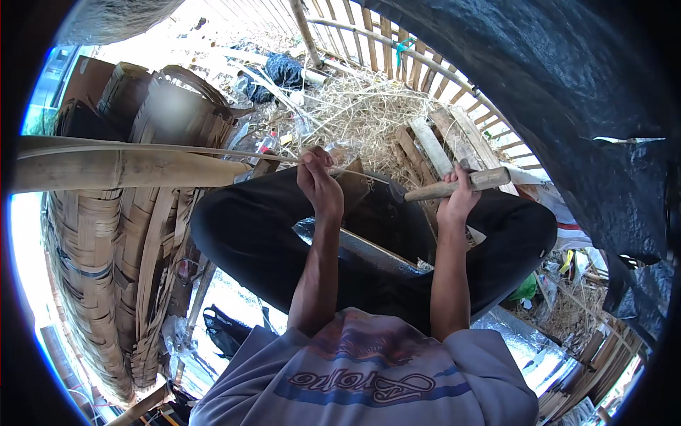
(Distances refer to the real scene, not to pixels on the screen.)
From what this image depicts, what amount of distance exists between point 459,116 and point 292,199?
2.632 feet

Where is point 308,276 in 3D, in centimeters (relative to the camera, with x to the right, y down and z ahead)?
(-6.6, 11.0, 34.1)

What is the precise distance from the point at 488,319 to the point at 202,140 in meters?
1.000

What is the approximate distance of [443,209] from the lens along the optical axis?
39.3 centimetres

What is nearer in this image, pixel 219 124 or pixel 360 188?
pixel 219 124

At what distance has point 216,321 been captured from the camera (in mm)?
636

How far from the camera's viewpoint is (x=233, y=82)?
1.177 m

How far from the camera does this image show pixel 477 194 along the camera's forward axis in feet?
1.197

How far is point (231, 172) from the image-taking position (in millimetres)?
546

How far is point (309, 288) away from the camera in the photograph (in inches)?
13.12

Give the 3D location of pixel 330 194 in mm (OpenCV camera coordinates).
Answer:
(-27, -23, 322)

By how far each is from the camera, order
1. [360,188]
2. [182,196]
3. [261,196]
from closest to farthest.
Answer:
1. [261,196]
2. [182,196]
3. [360,188]

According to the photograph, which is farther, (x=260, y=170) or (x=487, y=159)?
(x=487, y=159)

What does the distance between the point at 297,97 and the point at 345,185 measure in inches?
31.71

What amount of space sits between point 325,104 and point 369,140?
0.378 m

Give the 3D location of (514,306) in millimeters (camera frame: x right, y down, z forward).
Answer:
(1038, 603, 961)

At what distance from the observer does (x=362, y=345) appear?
0.260 metres

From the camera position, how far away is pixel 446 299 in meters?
0.356

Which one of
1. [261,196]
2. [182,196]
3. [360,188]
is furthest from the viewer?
[360,188]

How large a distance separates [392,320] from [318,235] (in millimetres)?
192

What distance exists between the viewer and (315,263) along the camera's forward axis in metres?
0.342

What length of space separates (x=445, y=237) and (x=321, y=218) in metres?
0.230
